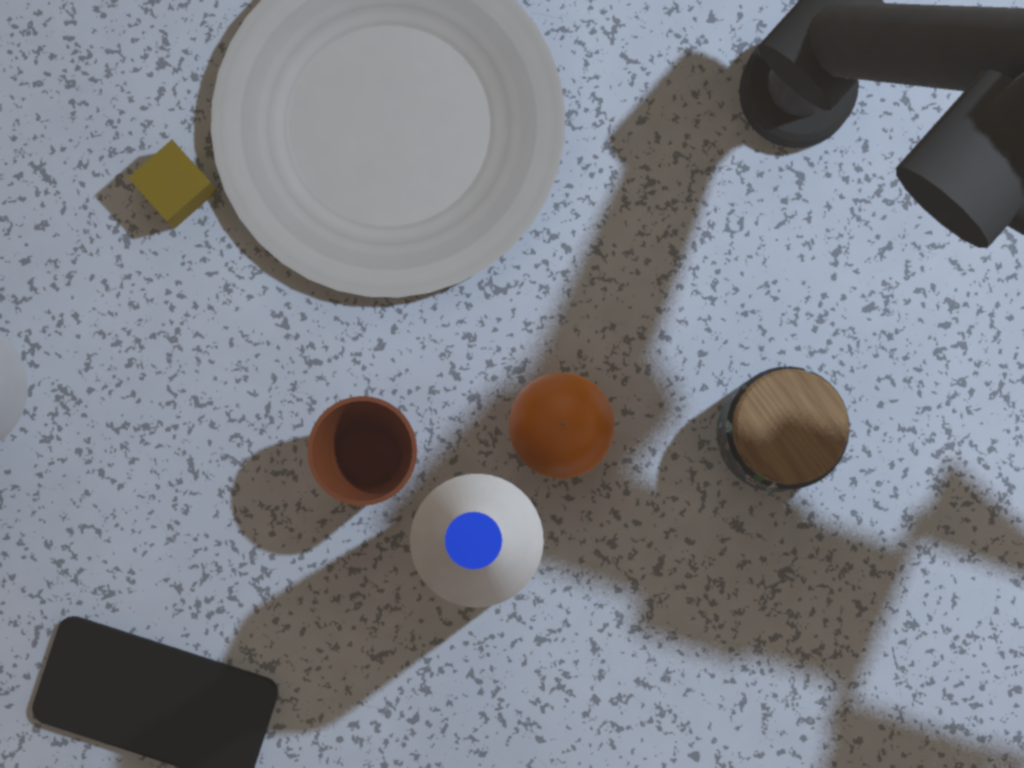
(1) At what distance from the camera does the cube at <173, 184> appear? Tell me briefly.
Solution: The cube at <173, 184> has a depth from the camera of 1.53 m.
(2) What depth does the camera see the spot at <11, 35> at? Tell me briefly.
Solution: The spot at <11, 35> appears at a camera distance of 1.57 m.
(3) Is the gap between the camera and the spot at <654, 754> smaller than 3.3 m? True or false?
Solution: True
